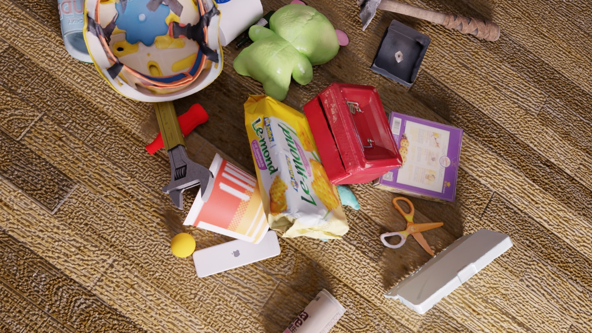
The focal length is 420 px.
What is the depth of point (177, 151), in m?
0.668
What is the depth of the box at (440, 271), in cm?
71.1
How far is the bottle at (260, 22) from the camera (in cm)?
80.1
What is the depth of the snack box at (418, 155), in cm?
79.3
